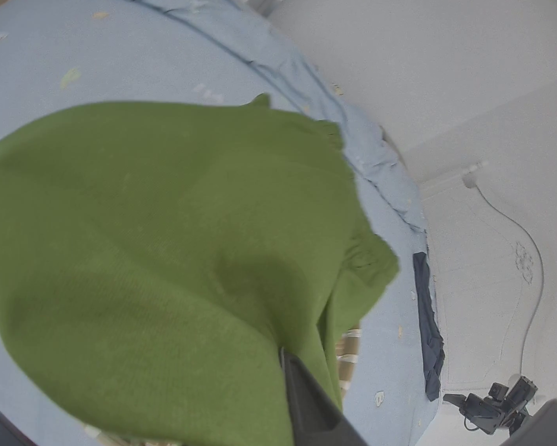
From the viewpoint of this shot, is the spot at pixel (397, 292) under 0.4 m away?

No.

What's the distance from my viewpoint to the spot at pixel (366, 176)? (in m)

0.625

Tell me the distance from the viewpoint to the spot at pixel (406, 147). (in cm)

163.3

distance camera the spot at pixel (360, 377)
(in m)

0.289

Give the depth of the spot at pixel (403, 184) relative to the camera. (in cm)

79.8

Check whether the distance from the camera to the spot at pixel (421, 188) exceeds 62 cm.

Yes.

